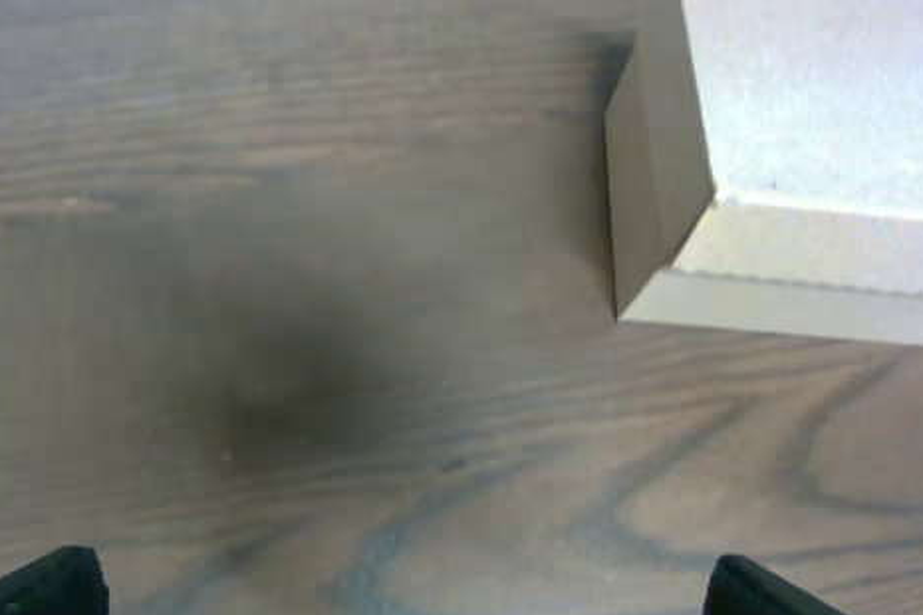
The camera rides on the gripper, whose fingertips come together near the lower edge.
Measured from the fingertips, the box at x=820, y=118 is 24.5 cm away.
